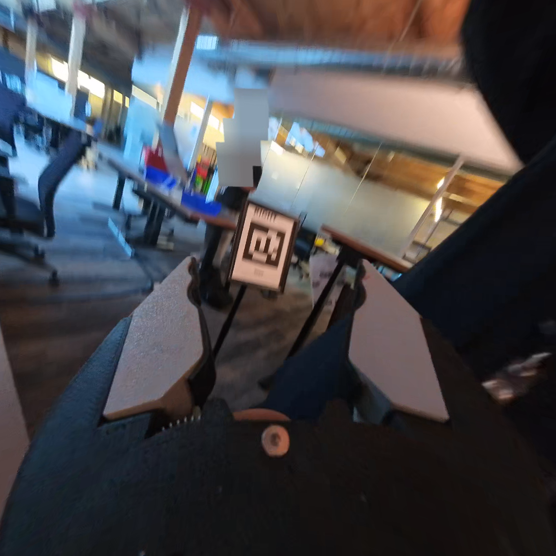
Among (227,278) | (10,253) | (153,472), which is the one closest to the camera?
(153,472)

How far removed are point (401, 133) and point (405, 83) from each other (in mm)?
569

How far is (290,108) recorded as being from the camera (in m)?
3.90

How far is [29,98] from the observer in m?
4.62

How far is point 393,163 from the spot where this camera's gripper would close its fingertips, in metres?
4.77

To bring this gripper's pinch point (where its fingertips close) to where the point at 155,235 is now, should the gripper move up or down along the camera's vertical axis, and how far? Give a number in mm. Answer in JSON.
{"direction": "up", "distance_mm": 508}

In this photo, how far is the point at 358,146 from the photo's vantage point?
4.09 m

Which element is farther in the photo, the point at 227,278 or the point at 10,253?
the point at 10,253

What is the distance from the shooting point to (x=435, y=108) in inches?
107.53

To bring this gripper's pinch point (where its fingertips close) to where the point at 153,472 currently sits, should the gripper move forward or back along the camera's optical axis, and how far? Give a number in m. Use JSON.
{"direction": "back", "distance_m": 0.107}

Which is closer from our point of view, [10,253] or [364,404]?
[364,404]

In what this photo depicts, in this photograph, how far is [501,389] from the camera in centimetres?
18.4

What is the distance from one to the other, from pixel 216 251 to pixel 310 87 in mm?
3266

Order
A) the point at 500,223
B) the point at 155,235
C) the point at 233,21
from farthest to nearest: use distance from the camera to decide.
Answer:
the point at 233,21, the point at 155,235, the point at 500,223

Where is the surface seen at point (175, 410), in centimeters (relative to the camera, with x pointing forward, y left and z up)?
(6.4, 2.8, -3.6)

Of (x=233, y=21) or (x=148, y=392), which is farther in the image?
(x=233, y=21)

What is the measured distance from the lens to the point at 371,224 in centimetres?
325.3

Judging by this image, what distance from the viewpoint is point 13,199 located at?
48.96 inches

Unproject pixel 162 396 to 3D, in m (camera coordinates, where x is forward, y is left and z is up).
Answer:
(0.062, 0.031, -0.031)

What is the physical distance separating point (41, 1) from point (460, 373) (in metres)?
8.12

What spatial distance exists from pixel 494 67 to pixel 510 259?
0.28m

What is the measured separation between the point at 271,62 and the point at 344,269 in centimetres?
314.6

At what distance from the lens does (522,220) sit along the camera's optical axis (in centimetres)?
21.9

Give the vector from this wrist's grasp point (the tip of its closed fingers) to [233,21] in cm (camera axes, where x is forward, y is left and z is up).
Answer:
(338.8, 67.0, 387.2)

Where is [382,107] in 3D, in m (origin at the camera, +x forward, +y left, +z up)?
(3.074, -1.376, 2.242)

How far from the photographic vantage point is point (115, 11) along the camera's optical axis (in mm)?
4752

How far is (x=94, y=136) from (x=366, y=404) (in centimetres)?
676.7
